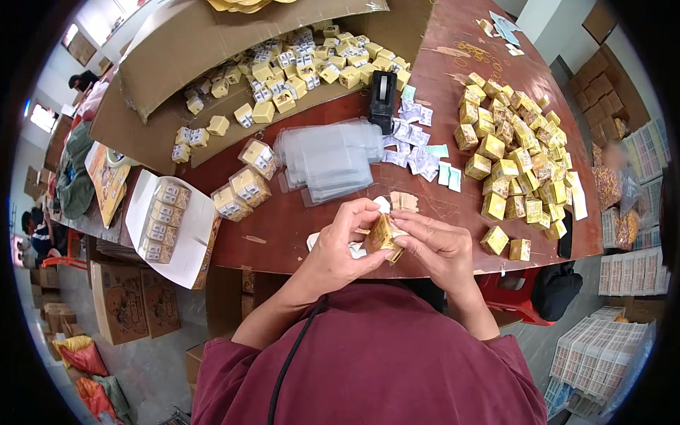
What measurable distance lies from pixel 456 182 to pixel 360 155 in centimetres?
22.6

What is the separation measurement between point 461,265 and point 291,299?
8.90 inches

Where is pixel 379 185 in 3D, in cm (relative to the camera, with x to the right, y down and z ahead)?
(8.3, -5.7, 45.1)

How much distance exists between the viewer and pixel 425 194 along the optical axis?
44.2 cm

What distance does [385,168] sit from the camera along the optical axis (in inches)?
18.11

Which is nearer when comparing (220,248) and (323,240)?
(323,240)

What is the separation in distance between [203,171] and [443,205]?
1.931 feet

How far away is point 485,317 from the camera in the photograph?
25.9cm

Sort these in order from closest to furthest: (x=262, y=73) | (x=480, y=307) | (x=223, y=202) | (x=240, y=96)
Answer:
(x=480, y=307) < (x=223, y=202) < (x=262, y=73) < (x=240, y=96)

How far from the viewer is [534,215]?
0.353 metres

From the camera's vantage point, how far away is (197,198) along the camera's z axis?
45.5cm

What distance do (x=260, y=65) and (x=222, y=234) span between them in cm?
42.0

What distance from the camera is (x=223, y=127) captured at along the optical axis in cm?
46.5

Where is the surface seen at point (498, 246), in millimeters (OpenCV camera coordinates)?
(340, 71, 373)

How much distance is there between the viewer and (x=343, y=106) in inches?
19.69

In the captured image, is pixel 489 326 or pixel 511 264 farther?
pixel 511 264

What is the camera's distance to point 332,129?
418mm

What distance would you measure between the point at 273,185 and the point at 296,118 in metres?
0.175

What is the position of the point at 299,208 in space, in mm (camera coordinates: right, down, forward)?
(-84, -8, 450)

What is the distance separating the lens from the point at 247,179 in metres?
0.386

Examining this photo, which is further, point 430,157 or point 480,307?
point 430,157

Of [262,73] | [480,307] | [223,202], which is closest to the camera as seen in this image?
[480,307]

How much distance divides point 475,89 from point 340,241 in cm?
56.3
